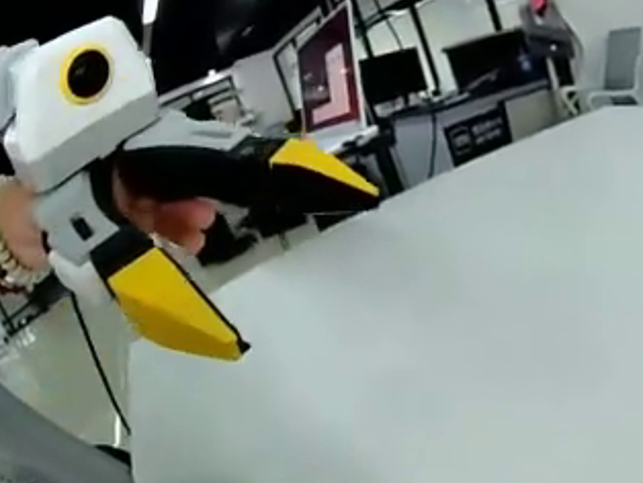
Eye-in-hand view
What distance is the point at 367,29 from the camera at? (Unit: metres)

3.987 m

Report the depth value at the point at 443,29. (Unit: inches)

134.9 in

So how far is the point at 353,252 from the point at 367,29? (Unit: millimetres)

4077 mm

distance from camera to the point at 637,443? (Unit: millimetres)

147 mm

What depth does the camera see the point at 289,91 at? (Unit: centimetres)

489.4 cm

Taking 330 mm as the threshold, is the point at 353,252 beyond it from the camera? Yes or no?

Yes

